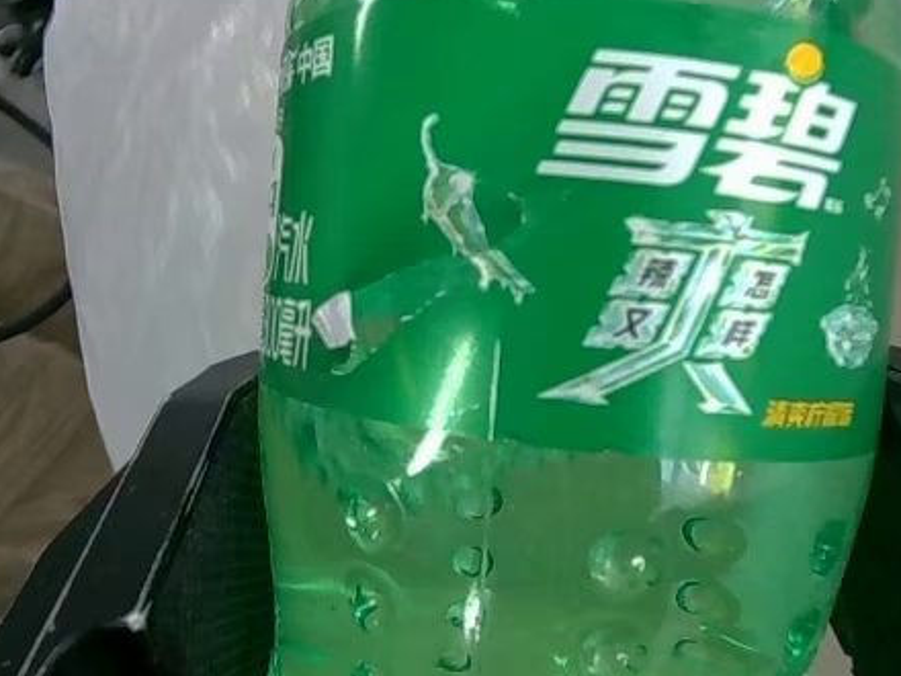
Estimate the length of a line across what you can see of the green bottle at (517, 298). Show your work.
Physical span ~ 5.5 cm
Endpoints: (266, 291), (888, 309)
Span in the image = sqrt((888 - 266)**2 + (309 - 291)**2) = 622 px
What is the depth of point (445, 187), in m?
0.06
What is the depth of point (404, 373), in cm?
6.6
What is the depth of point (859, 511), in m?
0.07
